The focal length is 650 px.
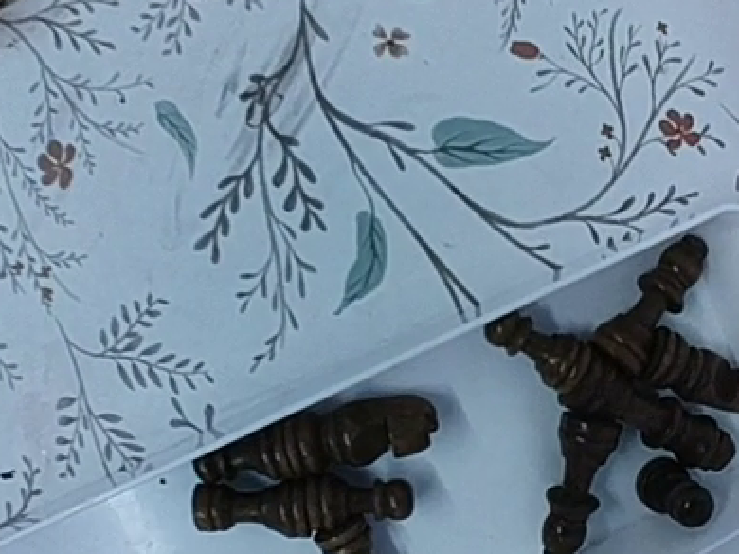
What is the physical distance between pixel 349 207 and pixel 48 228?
9.0 cm

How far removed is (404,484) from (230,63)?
4.91 inches

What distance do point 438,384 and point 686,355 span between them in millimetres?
67

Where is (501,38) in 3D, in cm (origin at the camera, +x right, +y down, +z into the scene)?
(3.6, -6.8, 17.3)

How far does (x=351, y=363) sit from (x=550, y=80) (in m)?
0.096

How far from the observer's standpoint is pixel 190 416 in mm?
174

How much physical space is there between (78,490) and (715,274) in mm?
197

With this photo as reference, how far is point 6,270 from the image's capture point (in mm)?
176

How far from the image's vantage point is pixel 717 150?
0.171 meters

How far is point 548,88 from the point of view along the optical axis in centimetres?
17.3

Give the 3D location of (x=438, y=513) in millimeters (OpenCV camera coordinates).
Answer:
(18, 65, 169)

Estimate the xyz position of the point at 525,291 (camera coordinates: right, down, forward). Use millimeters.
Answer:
(42, 4, 172)

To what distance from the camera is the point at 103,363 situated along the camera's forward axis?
6.87 inches

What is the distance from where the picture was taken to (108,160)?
175 mm

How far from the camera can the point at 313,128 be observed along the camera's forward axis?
0.571 feet

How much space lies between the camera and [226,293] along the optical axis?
174 millimetres

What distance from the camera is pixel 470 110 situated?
173 millimetres

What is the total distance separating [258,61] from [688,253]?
12.9 centimetres
